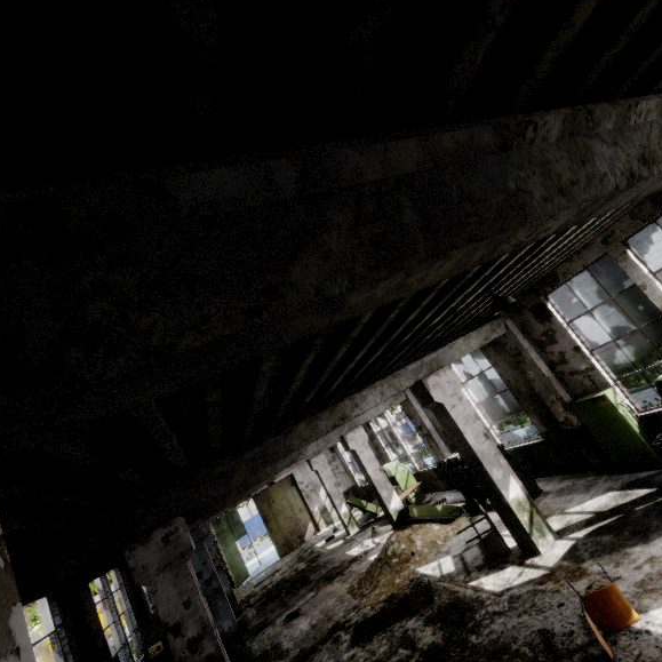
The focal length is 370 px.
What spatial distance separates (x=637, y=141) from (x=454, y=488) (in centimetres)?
1474

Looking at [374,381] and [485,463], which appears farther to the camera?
[374,381]

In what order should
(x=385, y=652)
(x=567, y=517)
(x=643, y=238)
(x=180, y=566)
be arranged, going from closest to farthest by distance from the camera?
(x=180, y=566) < (x=385, y=652) < (x=567, y=517) < (x=643, y=238)

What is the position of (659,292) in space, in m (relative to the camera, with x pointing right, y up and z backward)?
(6.02, 0.70, -6.61)

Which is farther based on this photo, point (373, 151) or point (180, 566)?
point (180, 566)

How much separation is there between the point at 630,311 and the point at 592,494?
1419 centimetres

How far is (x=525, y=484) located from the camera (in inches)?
374

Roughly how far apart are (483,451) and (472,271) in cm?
481

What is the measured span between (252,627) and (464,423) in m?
11.1

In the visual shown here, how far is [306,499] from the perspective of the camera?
23.2 meters

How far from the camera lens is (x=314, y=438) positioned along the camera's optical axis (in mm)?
6894

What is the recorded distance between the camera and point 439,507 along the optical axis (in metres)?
11.3

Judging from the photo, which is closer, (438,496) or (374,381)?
(374,381)

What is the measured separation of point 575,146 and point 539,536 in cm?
773

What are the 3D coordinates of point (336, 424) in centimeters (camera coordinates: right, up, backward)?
(12, -183, -711)

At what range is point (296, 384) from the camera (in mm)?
4642

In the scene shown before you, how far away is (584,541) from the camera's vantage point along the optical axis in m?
6.50

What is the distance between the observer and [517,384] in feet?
32.9

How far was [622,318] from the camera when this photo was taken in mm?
17444

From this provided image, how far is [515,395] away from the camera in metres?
10.2

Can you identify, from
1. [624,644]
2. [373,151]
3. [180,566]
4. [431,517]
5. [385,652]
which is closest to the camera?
[373,151]

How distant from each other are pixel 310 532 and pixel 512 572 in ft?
59.8

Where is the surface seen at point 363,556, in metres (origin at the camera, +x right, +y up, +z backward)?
(1.17, -8.10, -13.05)
